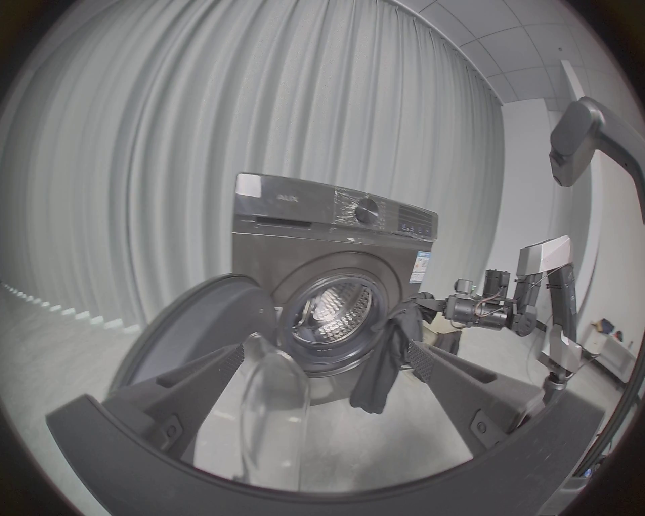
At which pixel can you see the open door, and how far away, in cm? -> [202, 315], 12.5 centimeters
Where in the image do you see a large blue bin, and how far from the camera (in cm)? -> This image doesn't seem to have a large blue bin in it.
